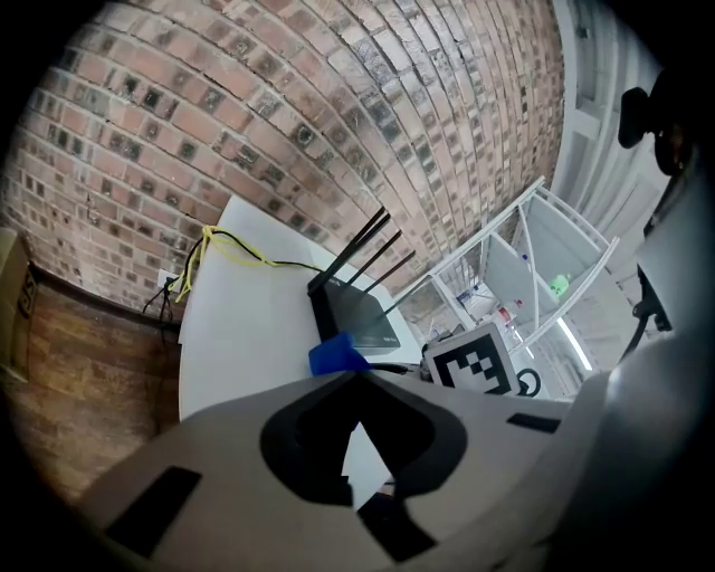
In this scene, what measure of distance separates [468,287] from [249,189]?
1997mm

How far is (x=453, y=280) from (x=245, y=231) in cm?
147.2

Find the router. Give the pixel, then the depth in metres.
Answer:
[363,317], 0.380 metres

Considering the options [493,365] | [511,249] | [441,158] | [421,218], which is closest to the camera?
[493,365]

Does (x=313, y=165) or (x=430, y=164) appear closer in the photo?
(x=313, y=165)

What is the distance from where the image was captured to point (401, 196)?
0.541m

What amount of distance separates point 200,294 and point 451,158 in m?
0.774

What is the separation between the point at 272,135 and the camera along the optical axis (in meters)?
0.284

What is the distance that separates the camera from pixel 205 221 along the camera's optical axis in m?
0.355

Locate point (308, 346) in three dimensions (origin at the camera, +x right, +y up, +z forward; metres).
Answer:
(-0.079, -0.105, 0.262)

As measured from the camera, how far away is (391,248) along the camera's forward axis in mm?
731

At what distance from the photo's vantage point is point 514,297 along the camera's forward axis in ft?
3.298

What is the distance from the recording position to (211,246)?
0.711 ft

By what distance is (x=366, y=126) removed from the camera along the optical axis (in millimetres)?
339

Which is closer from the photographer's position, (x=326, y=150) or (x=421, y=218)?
(x=326, y=150)

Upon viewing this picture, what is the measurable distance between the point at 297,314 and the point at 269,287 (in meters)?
0.068

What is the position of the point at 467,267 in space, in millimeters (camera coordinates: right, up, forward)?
(914, 132, 1248)

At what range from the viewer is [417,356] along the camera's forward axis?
0.641 meters
